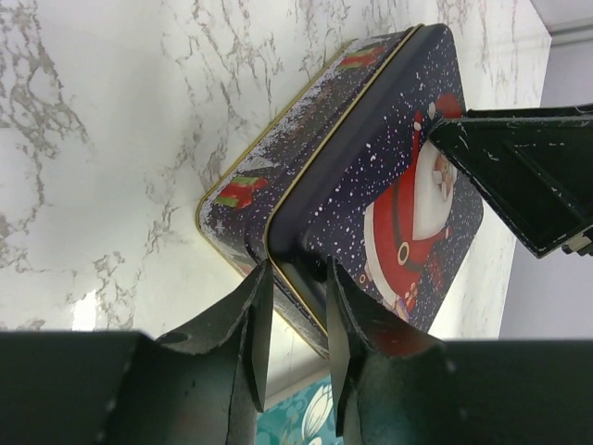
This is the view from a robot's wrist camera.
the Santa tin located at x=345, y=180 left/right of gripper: right
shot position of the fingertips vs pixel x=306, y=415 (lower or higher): higher
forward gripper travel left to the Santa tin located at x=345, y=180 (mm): 29
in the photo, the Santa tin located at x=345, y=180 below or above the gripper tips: above
